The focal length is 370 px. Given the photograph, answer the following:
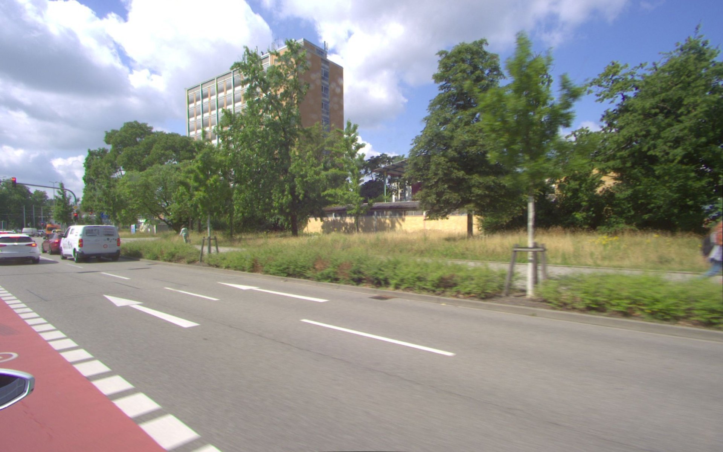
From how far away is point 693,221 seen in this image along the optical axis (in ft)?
59.0

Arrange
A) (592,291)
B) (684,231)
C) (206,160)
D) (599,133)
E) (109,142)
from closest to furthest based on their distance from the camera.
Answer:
(592,291)
(599,133)
(206,160)
(684,231)
(109,142)

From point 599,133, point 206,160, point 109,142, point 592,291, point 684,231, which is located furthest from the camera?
point 109,142

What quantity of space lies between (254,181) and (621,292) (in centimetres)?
2628

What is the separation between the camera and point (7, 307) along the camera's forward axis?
761cm

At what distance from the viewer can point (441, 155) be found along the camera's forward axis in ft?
63.9

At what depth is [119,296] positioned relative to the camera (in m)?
8.99

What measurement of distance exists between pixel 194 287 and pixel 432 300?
21.8 feet

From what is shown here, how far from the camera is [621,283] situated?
6.66m

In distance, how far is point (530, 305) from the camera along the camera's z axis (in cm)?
726

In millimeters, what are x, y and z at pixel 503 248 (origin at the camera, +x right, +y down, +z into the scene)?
(5958, 635, 15549)

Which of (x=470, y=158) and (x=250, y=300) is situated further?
(x=470, y=158)

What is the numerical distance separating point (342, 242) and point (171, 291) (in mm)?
10952

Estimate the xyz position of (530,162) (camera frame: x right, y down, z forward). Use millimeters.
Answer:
(3288, -1326, 7229)

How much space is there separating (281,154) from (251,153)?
9.70 feet

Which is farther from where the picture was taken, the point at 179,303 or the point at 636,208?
the point at 636,208

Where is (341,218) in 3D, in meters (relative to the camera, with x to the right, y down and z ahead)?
(-2.14, -1.44, 38.69)

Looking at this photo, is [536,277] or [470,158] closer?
[536,277]

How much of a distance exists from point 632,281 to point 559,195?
1932cm

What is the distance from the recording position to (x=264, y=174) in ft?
95.0

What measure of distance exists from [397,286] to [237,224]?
33.5m

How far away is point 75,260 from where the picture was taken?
19316mm

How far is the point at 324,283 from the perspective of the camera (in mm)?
10595
